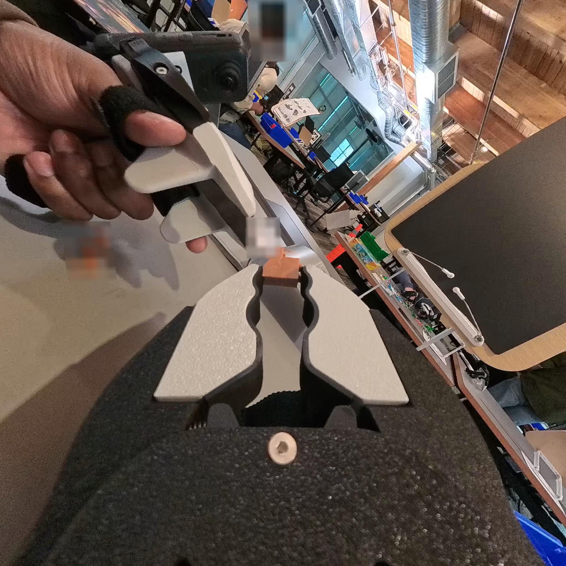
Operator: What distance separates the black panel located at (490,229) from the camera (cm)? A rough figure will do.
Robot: 43
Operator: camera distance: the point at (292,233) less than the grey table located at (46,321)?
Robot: no
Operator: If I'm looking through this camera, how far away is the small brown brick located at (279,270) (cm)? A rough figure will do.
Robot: 13
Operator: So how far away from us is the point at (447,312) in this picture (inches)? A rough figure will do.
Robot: 17
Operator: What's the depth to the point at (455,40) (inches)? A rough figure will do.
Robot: 141
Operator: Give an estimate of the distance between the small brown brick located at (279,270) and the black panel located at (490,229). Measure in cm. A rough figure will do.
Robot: 49
